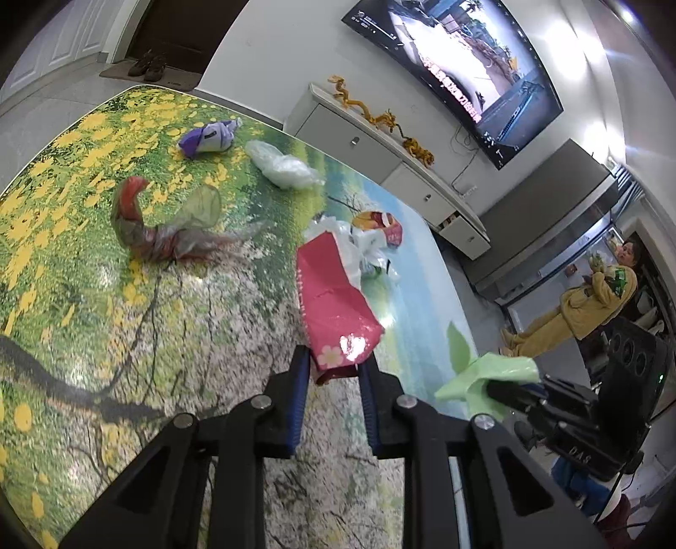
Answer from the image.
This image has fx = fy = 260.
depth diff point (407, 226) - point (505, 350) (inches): -58
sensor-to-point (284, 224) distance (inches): 9
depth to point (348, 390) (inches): 7
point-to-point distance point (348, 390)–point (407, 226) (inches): 13
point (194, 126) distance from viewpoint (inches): 9
